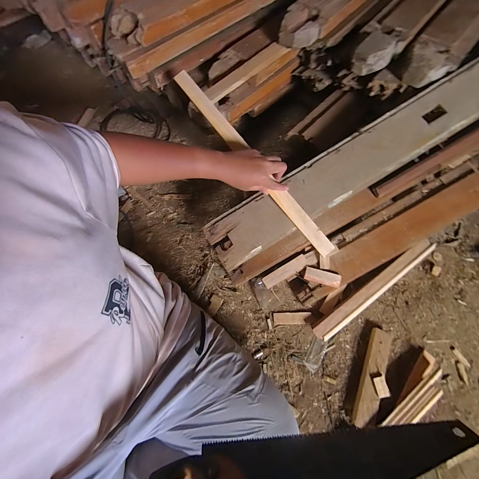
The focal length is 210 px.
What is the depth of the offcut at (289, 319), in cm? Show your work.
Endpoints: (272, 319), (312, 317)
Actual size ≈ 11.9 cm
Size in the image = sqrt((312 - 272)^2 + (319 - 317)^2) = 40 px
Distance = focal length * actual size / size in the image = 210 * 11.9 / 40 = 62.5 cm
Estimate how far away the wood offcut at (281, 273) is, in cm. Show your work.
Endpoints: (264, 285), (306, 259)
Actual size ≈ 15.0 cm
Size in the image = sqrt((306 - 264)^2 + (285 - 259)^2) = 49 px
Distance = focal length * actual size / size in the image = 210 * 15.0 / 49 = 64.3 cm
